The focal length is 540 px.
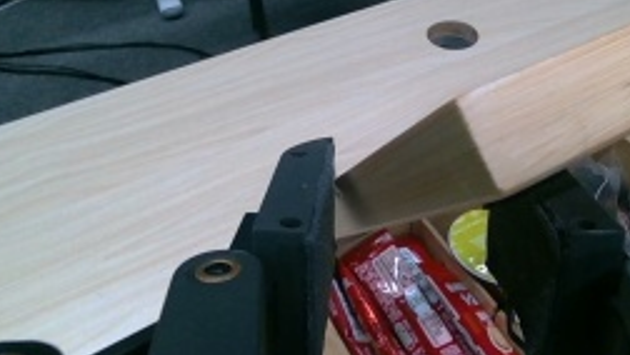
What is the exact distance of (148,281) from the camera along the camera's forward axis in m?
0.360

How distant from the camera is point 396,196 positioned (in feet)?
0.297

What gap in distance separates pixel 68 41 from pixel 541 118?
6.079 feet

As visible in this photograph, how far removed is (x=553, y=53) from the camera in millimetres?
483

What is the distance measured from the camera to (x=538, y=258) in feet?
0.257

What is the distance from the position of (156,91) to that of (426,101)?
0.236 meters

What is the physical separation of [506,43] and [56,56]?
1503 millimetres

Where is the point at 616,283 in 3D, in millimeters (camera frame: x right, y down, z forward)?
(42, 15, 73)

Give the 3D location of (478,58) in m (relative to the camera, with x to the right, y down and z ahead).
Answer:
(0.152, -0.110, 0.486)

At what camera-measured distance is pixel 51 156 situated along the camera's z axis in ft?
1.462

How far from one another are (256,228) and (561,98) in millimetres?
46

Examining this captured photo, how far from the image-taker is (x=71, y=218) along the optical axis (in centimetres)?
40.1

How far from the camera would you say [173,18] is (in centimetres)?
174.8

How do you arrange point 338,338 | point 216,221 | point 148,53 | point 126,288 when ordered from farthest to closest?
1. point 148,53
2. point 216,221
3. point 126,288
4. point 338,338

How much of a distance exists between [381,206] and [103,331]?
29.2cm

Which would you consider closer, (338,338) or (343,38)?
(338,338)

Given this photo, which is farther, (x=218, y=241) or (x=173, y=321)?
(x=218, y=241)

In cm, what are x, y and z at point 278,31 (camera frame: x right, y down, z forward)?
(-10.5, -44.1, 164.0)

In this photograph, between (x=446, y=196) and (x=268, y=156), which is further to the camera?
(x=268, y=156)

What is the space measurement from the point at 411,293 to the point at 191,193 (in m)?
0.207

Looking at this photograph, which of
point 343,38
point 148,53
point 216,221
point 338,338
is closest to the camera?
point 338,338

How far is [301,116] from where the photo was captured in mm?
452

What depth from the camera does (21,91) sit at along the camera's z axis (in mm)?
1545
